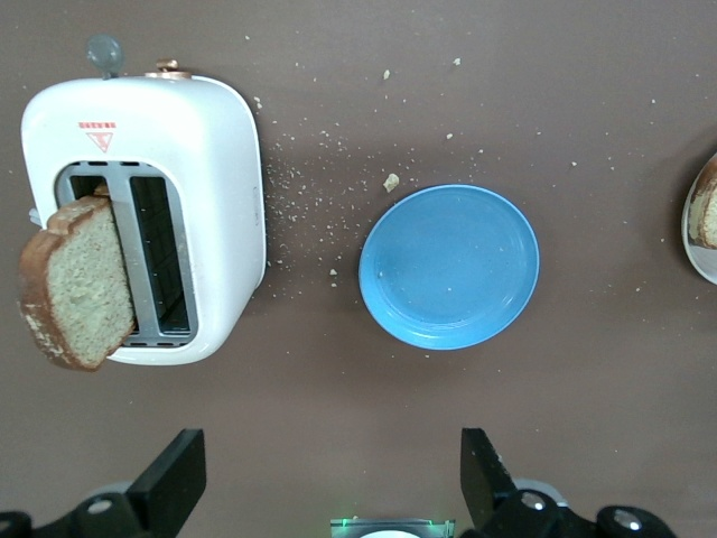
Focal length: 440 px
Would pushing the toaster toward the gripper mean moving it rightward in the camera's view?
yes
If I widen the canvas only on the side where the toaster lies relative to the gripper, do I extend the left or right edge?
left
